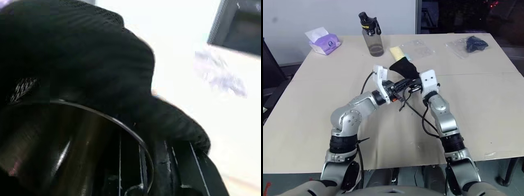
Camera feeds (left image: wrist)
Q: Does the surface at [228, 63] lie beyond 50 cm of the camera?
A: nope
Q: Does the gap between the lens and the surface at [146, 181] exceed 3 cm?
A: yep
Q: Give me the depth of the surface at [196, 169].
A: 6.3 cm
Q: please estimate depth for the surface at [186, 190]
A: 5.9 cm
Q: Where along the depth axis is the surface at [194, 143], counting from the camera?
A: 7.1 cm
